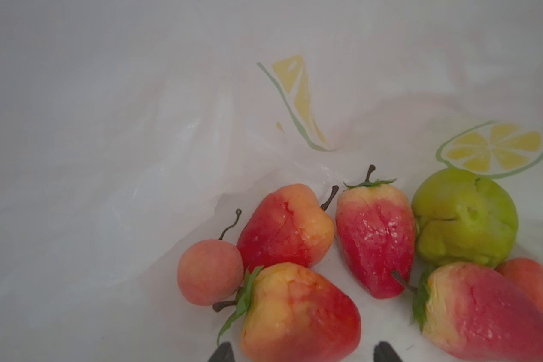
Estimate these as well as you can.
Q: What's the z-distance of the strawberry from the camera (cm)?
A: ~16.1 cm.
Q: How wide should I open the fingers to get around the fake fruits (cm)?
A: ~5.2 cm.
Q: How far off is the green pear near column 463, row 218 from the strawberry near column 301, row 315 (cm)?
A: ~12.0 cm.
Q: Depth of the green pear from the viewer (cm)?
A: ~18.8 cm.
